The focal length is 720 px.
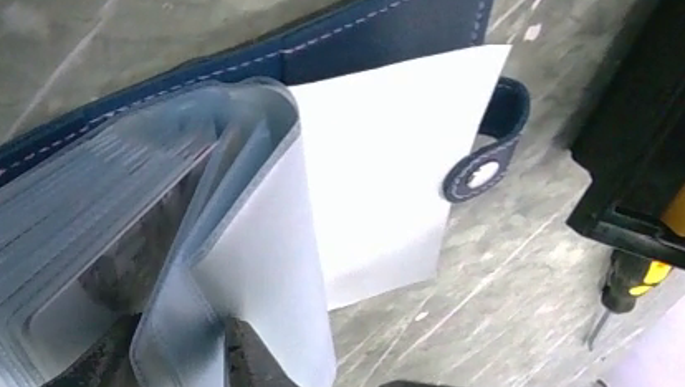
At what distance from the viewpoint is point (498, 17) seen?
211mm

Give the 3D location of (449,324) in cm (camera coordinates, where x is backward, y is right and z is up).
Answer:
(-36.0, 5.0, -6.5)

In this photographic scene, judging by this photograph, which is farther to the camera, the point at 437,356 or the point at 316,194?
the point at 437,356

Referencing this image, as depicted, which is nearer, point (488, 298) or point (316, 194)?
point (316, 194)

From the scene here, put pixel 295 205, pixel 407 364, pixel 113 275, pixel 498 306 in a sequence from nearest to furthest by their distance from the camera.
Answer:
pixel 113 275 → pixel 295 205 → pixel 407 364 → pixel 498 306

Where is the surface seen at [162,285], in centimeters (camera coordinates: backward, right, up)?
(-13.2, -3.4, -1.7)

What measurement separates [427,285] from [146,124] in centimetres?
19.1

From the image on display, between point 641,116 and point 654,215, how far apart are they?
0.038 meters

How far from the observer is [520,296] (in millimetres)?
403

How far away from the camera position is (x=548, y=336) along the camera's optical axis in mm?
505

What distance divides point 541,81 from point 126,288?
0.167 m

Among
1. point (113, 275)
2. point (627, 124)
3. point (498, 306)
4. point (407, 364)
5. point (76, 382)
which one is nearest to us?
point (76, 382)

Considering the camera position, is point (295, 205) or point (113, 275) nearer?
point (113, 275)

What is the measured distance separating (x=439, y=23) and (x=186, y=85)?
0.218 ft

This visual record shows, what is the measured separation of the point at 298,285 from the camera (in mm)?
172

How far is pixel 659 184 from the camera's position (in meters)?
0.272

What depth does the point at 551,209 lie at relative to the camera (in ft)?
1.124

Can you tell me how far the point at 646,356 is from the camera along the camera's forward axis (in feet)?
2.661

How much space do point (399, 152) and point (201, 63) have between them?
6.0 centimetres

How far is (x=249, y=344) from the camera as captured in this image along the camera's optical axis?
0.120 metres

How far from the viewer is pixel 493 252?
330mm

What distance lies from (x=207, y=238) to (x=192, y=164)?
1.5cm

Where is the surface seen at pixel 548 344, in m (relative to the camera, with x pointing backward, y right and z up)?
(-0.520, 0.140, -0.106)
